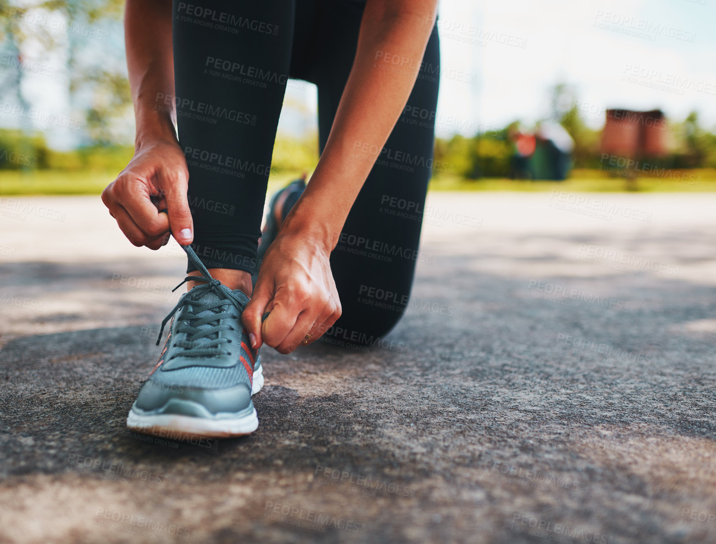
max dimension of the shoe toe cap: 3.5 in
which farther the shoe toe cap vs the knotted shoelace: the knotted shoelace
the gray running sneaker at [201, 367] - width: 3.4 in
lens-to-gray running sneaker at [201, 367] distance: 23.5 in
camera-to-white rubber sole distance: 21.8 in
